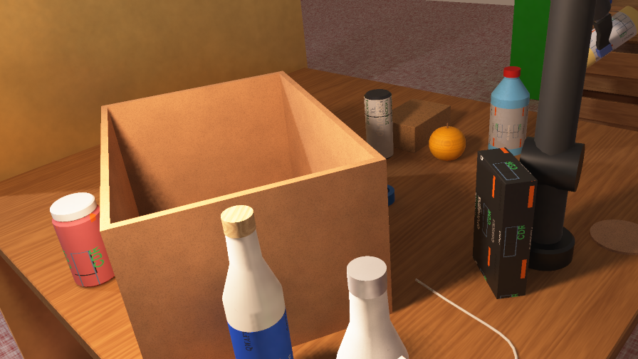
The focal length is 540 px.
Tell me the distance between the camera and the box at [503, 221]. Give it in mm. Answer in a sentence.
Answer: That's 639 millimeters.
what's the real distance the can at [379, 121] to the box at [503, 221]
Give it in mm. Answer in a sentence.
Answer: I'd say 441 millimeters.
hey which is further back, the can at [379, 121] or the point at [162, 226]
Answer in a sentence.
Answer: The can at [379, 121] is farther.
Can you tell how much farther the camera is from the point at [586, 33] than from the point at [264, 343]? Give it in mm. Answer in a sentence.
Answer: The point at [586, 33] is farther by 84 millimeters.
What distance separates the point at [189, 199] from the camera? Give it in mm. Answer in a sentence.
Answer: Its depth is about 956 millimeters.
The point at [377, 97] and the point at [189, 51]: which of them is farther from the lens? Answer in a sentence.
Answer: The point at [189, 51] is the more distant one.
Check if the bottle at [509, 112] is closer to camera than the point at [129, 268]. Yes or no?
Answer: no
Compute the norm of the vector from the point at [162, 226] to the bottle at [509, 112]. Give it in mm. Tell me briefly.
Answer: About 715 millimeters, straight-line.
